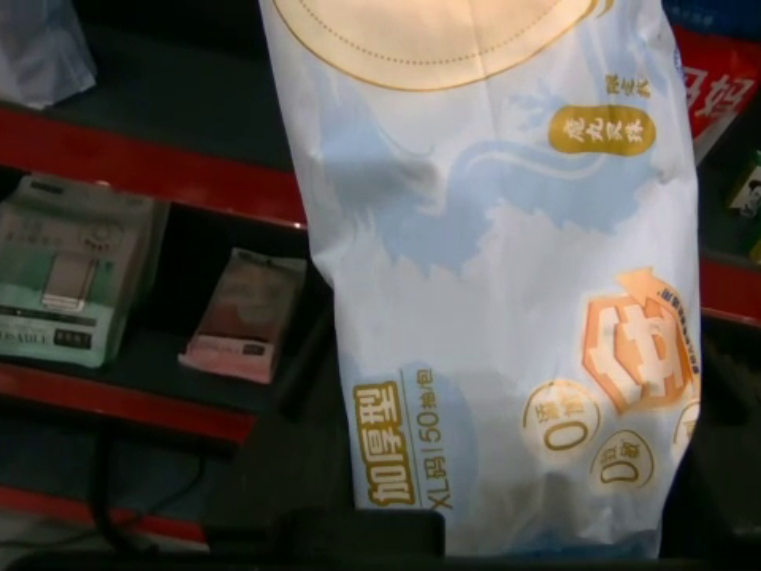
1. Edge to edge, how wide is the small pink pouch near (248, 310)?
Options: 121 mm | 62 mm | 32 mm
121 mm
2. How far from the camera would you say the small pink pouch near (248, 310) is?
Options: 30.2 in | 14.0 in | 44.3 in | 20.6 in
30.2 in
